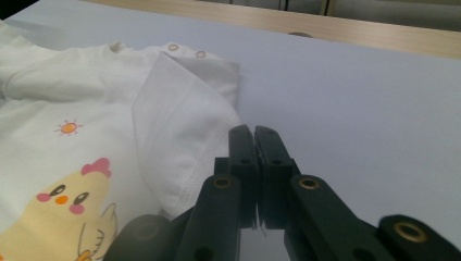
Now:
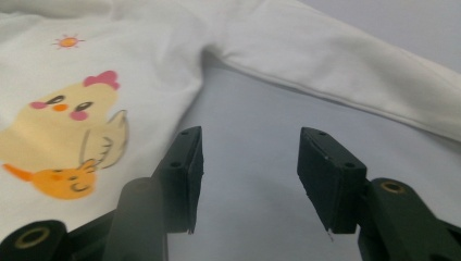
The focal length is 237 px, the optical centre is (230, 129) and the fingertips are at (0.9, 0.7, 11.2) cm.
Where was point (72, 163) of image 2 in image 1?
[71, 255]
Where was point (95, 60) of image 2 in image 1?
[91, 146]
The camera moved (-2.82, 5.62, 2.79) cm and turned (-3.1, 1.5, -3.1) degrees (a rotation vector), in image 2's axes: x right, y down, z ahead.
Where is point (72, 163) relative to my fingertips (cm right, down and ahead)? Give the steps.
Match in image 1: (71, 255)
Lens distortion: small
Without the rotation = (71, 255) rotated by (3.1, -1.5, 3.1) degrees = (60, 232)
Shift in y = 232 − 163 = 69 px
Pixels from centre = 232 − 129 = 103 px
Depth = (focal length × move down − pixels from centre × move ahead) / shift = (237 × 5.62 − 103 × 2.79) / 69 = (1331.94 − 287.37) / 69 = 1044.57 / 69 = 15.1 cm
Right of the camera = (x − centre x) × depth / focal length = (72 − 230) × 15.1 / 237 = -10.1 cm
Down from the camera = (y − centre y) × depth / focal length = (163 − 129) × 15.1 / 237 = 2.2 cm
From the fingertips = (right, down, depth) − fingertips = (-10.1, 2.2, 15.1) − (0.9, 0.7, 11.2) = (-11.0, 1.5, 3.9) cm
Between the fingers? no
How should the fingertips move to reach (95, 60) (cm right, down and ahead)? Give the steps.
Match in image 1: (91, 146)
Lens distortion: small
Without the rotation = (91, 146) rotated by (3.1, -1.5, 3.1) degrees = (82, 126)
Shift in y = 126 − 60 = 66 px
Pixels from centre = 126 − 129 = -3 px
Depth = (focal length × move down − pixels from centre × move ahead) / shift = (237 × 5.62 − (-3) × 2.79) / 66 = (1331.94 − (-8.37)) / 66 = 1340.31 / 66 = 20.3 cm
Right of the camera ≈ -11.7 cm
Down from the camera ≈ -6.0 cm
From the fingertips = (right, down, depth) − fingertips = (-11.7, -6.0, 20.3) − (0.9, 0.7, 11.2) = (-12.6, -6.7, 9.1) cm
Between the fingers? no
